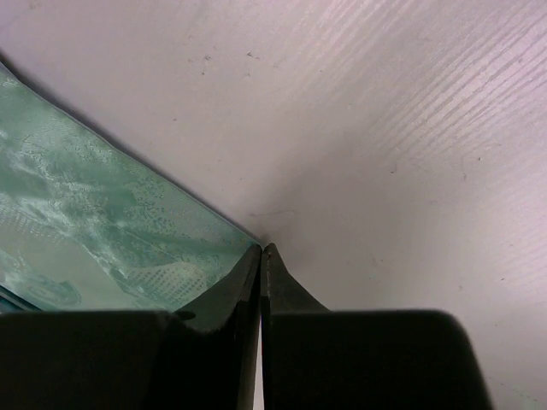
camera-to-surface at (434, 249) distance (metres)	0.142
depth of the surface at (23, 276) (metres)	0.187
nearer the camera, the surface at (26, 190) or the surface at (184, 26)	surface at (184, 26)
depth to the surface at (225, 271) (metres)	0.162
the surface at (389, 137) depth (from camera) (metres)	0.120
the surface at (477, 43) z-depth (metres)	0.101
